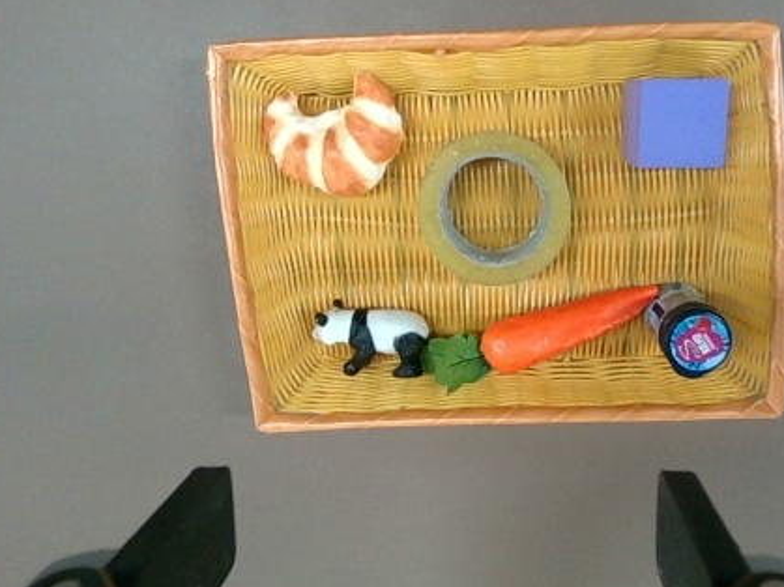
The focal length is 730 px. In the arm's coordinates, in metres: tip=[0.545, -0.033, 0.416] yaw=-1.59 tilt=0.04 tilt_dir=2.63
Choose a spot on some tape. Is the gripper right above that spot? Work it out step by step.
Tape: pixel (478, 264)
Where the gripper would land: (487, 262)
Gap right in the picture: about -0.007 m
Gap up in the picture: about -0.001 m
Picture right, in the arm's axes = (cos(yaw), sin(yaw)) = (cos(-1.59), sin(-1.59)) = (-0.019, -1.000)
Picture up, in the arm's axes = (-sin(yaw), cos(yaw)) = (1.000, -0.019)
Move = gap right * picture right + gap up * picture up = -0.007 * (-0.019, -1.000) + (-0.001) * (1.000, -0.019) = (-0.001, 0.007) m
Target = tip + move = (0.545, -0.033) + (-0.001, 0.007) = (0.544, -0.026) m
Length of the move = sqrt((-0.001)^2 + 0.007^2) = 0.007 m
Lined up (within 0.02 m)? 0.007 < 0.02, so yes
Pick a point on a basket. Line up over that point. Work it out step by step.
Basket: pixel (711, 230)
Where the gripper would land: (487, 262)
Gap right in the picture: about 0.174 m
Gap up in the picture: about 0.016 m
Picture right, in the arm's axes = (cos(yaw), sin(yaw)) = (cos(-1.59), sin(-1.59)) = (-0.019, -1.000)
Picture up, in the arm's axes = (-sin(yaw), cos(yaw)) = (1.000, -0.019)
Move = gap right * picture right + gap up * picture up = 0.174 * (-0.019, -1.000) + 0.016 * (1.000, -0.019) = (0.013, -0.174) m
Target = tip + move = (0.545, -0.033) + (0.013, -0.174) = (0.558, -0.207) m
Length of the move = sqrt(0.013^2 + (-0.174)^2) = 0.174 m
Lined up already (within 0.02 m)? 0.174 >= 0.02, so no
